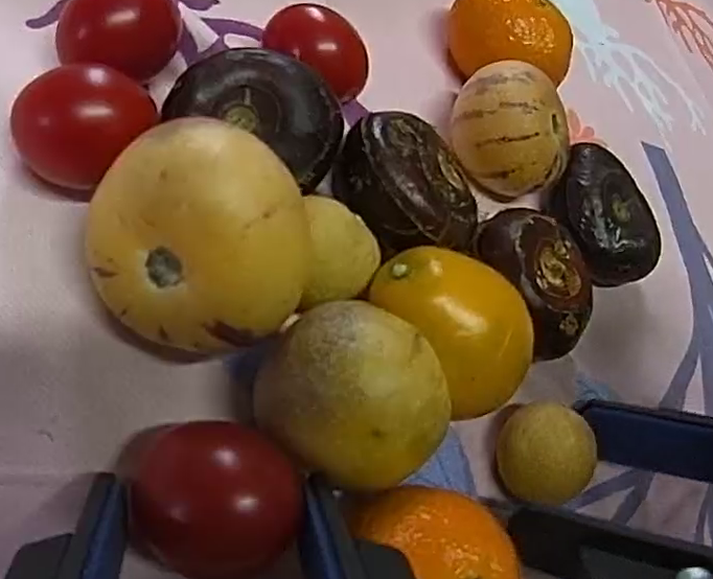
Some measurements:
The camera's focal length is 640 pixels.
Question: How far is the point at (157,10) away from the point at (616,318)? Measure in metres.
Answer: Estimated: 0.175 m.

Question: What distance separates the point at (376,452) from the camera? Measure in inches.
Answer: 4.6 in or so.

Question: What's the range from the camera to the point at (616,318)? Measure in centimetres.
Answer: I'd say 21.6 cm.

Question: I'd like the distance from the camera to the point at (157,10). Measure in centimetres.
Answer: Close to 13.9 cm.

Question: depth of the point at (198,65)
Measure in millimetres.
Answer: That's 141 mm.

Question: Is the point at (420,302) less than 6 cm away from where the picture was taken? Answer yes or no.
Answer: No.

